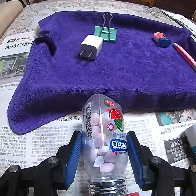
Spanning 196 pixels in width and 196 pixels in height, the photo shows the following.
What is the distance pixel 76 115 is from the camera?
0.153m

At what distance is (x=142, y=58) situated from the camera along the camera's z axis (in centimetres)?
21.6

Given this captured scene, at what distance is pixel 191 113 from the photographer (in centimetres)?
17.2

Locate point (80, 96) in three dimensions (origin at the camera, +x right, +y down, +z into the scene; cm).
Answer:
(-1.7, -0.2, 13.1)

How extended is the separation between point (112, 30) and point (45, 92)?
0.568ft

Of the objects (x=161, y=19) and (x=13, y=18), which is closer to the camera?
(x=13, y=18)

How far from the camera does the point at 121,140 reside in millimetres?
96

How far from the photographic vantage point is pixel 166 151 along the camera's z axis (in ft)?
0.454

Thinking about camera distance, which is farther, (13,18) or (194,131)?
(13,18)

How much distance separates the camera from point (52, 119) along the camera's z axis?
0.145 metres

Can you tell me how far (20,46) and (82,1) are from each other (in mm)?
305

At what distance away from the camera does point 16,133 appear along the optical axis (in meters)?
0.131

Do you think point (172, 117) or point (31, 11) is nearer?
point (172, 117)

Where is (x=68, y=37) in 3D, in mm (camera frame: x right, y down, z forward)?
(-55, -111, 227)

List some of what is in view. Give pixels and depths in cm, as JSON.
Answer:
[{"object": "towel", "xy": [128, 71], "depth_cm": 19.5}, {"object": "bottle", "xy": [105, 141], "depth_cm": 9.0}]

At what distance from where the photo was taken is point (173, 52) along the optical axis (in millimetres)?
246

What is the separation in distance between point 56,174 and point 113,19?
28.9 centimetres

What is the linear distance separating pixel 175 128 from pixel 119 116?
0.104m
